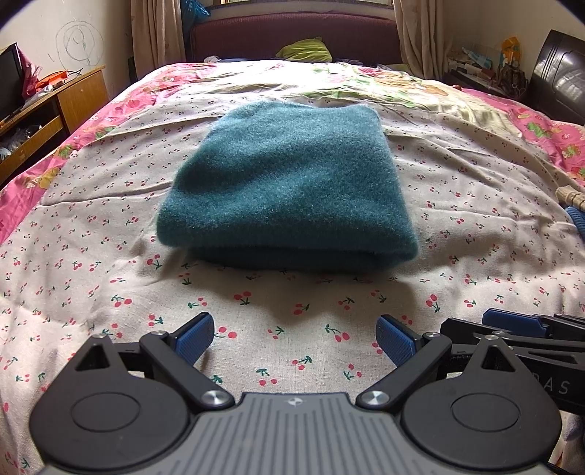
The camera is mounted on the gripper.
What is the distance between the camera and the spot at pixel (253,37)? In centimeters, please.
About 154.3 cm.

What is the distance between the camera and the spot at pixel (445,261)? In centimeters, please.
About 25.2 cm.

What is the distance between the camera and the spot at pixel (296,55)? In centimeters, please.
About 149.4 cm.

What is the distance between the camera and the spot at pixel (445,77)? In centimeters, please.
About 133.9 cm.

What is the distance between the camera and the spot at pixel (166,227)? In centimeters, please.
About 20.2 cm.

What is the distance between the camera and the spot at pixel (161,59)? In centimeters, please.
About 151.5 cm.

